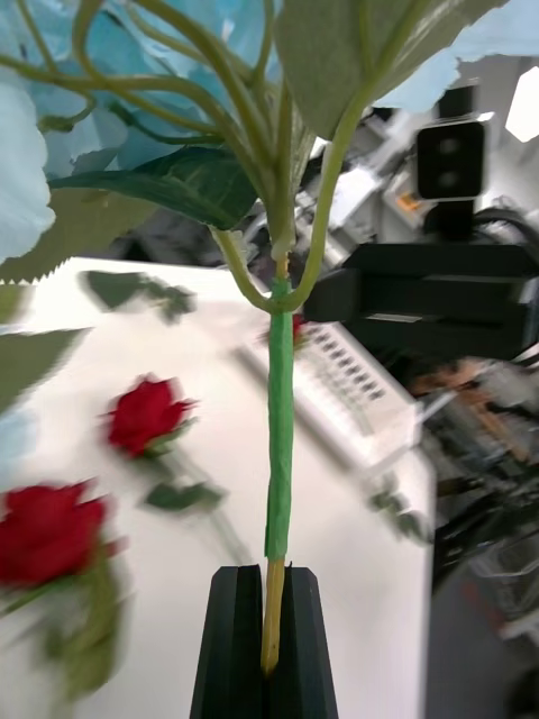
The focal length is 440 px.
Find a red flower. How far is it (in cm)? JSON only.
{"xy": [42, 533], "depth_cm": 27.4}
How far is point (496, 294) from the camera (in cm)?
22.2
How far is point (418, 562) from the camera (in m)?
0.719
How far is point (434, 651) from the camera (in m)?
1.973
